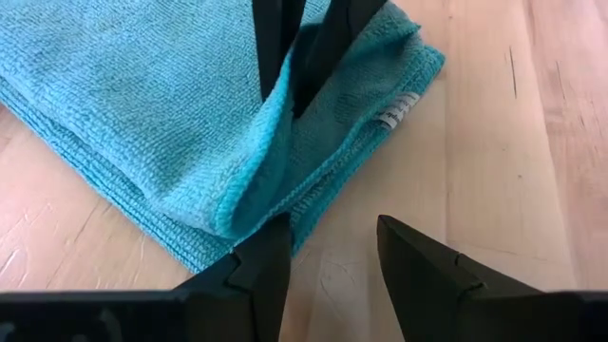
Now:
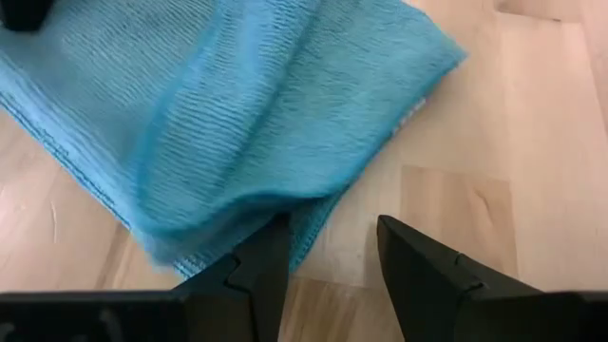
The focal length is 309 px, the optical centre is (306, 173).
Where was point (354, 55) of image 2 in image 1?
[183, 106]
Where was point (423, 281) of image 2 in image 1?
on the gripper
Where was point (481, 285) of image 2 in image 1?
on the gripper
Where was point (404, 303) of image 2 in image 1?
on the gripper
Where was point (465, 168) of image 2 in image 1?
hidden
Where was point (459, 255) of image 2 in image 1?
on the gripper
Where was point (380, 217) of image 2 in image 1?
on the gripper
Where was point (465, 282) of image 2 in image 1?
on the gripper
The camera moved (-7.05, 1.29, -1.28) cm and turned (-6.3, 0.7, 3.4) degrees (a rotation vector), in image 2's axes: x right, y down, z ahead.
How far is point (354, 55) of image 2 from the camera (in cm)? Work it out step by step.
Match in image 1: (183, 106)
Lens distortion: small
With the camera's turn undone = (183, 106) rotated by (6.3, -0.7, -3.4) degrees = (170, 77)
Shift in x = 170 - 354 = -184 px
Pixels from centre = 170 - 306 = -136 px
Depth = (focal length * move right - pixels from centre * move ahead) / shift = (309 * (-7.05) - (-136) * (-1.28)) / (-184) = (-2178.45 - 174.08) / (-184) = -2352.53 / (-184) = 12.8 cm
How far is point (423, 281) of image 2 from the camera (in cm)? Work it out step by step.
Match in image 1: it moves with the camera, so can't triangulate
Estimated depth ~ 7.2 cm
